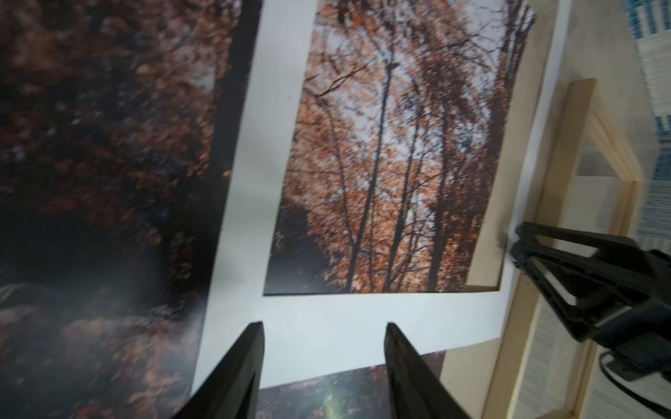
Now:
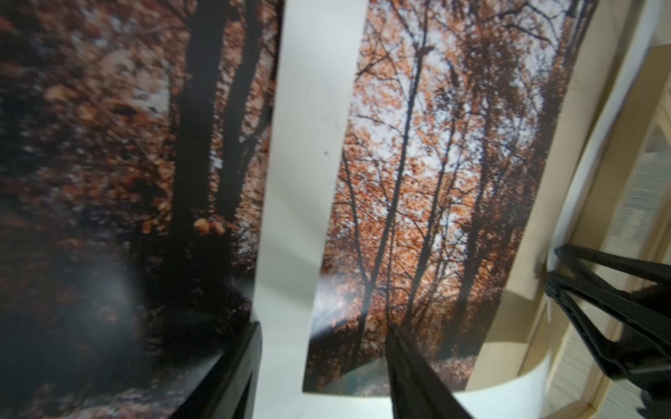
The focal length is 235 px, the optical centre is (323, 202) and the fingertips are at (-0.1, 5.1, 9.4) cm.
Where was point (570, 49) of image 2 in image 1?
[507, 75]
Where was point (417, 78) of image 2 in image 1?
[388, 84]
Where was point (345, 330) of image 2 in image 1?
[335, 285]
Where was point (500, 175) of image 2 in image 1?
[459, 167]
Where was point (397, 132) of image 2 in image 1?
[375, 123]
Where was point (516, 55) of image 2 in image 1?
[463, 76]
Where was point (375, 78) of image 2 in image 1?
[357, 81]
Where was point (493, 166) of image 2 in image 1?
[452, 159]
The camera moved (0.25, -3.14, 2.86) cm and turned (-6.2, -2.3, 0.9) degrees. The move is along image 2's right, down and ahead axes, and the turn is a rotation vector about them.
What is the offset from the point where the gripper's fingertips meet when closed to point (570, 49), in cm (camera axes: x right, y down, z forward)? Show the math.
In image 1: (507, 75)
Lens distortion: small
Without the rotation = (507, 75) rotated by (6.2, 2.3, -0.9) degrees = (534, 31)
Shift in x = 534 − 570 = -36 px
Pixels from centre = 534 − 323 = 211 px
Depth = (focal length × move right − pixels from centre × move ahead) / shift = (235 × 0.25 − 211 × 2.86) / (-36) = (58.75 − 603.46) / (-36) = -544.71 / (-36) = 15.1 cm
Right of the camera ≈ 16.0 cm
Down from the camera ≈ -9.3 cm
Offset = (right, down, depth) − fingertips = (16.0, -9.3, 15.1) − (-0.1, 5.1, 9.4) = (16.1, -14.4, 5.7) cm
Would closing now pinch that exact spot? no
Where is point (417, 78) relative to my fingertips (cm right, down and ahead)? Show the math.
In image 1: (388, 84)
Lens distortion: small, but non-square pixels can throw off triangulation
Estimated depth ≈ 10.5 cm
Right of the camera ≈ 4.2 cm
Down from the camera ≈ -5.2 cm
Offset = (right, down, depth) − fingertips = (4.2, -5.2, 10.5) − (-0.1, 5.1, 9.4) = (4.3, -10.3, 1.1) cm
Would closing now pinch that exact spot? no
